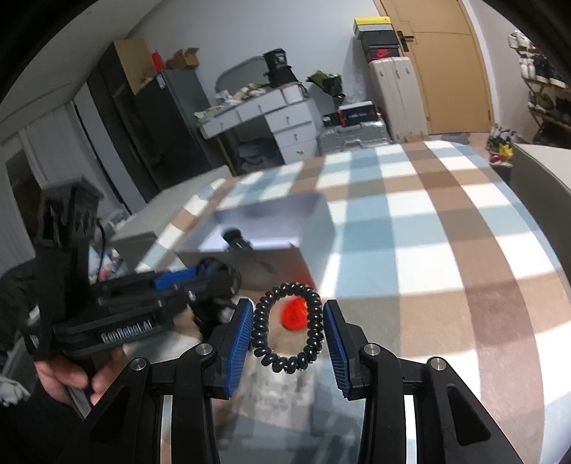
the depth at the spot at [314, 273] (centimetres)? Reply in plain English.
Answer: Somewhere near 21.2 cm.
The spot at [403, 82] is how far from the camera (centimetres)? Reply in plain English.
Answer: Around 112.5 cm.
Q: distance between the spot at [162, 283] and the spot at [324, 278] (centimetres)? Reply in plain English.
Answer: I'd say 16.1 cm.
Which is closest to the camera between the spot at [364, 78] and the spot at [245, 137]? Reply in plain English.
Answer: The spot at [364, 78], by the look of it.
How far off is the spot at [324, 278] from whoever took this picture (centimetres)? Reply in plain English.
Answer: 23.3 cm from the camera.
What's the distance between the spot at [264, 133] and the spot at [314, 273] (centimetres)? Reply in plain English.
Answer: Best guess: 214.0 cm.
